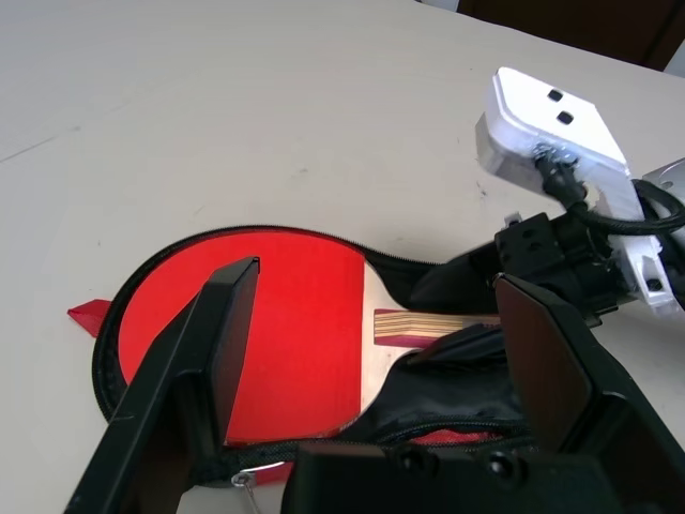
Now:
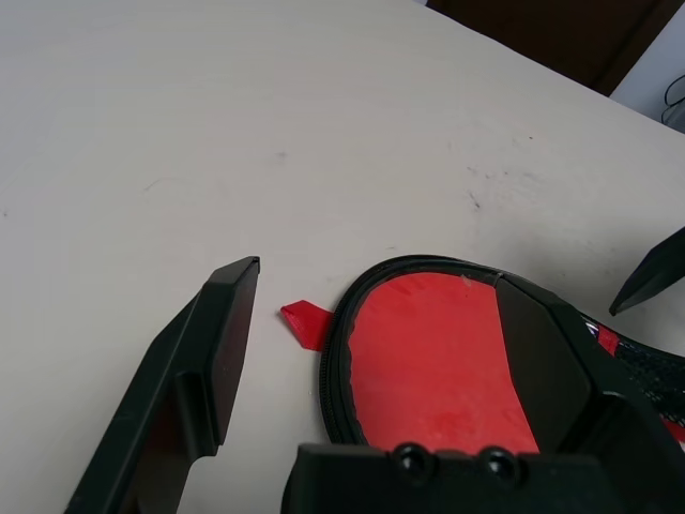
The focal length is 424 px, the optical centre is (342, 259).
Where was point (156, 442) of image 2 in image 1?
on the gripper
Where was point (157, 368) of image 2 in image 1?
on the gripper
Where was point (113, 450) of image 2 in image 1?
on the gripper
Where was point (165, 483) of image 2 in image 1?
on the gripper
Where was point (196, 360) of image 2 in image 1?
on the gripper
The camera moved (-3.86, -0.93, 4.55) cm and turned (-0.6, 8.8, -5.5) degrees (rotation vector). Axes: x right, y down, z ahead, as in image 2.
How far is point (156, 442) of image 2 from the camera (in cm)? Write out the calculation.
In image 1: it moves with the camera, so can't triangulate
Depth by eye ≈ 6.9 cm
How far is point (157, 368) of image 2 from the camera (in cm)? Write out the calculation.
In image 1: it moves with the camera, so can't triangulate
Depth by eye ≈ 7.8 cm
